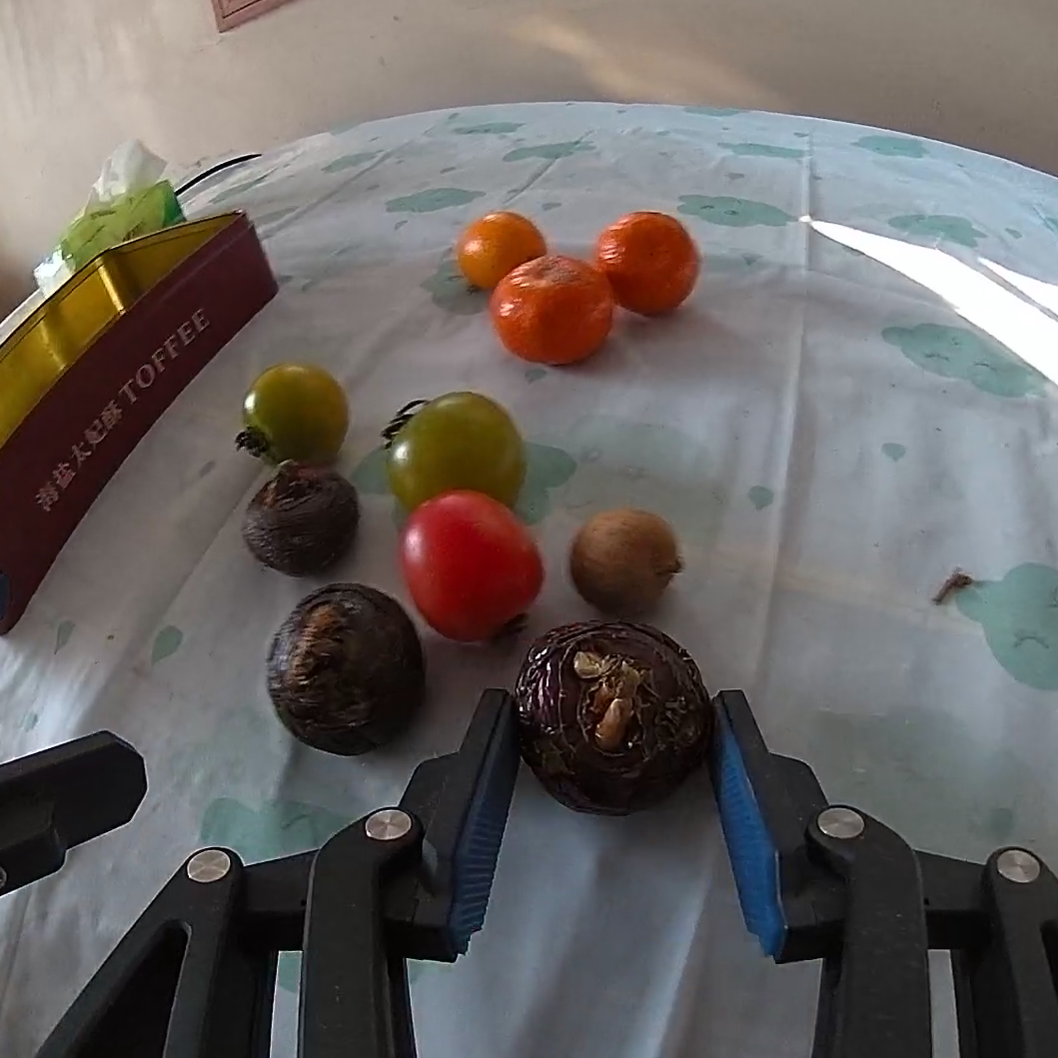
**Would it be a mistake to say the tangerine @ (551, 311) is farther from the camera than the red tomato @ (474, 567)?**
No.

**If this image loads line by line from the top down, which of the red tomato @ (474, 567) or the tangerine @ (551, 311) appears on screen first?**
The tangerine.

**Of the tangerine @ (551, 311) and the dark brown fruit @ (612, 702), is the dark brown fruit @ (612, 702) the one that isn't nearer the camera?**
No.

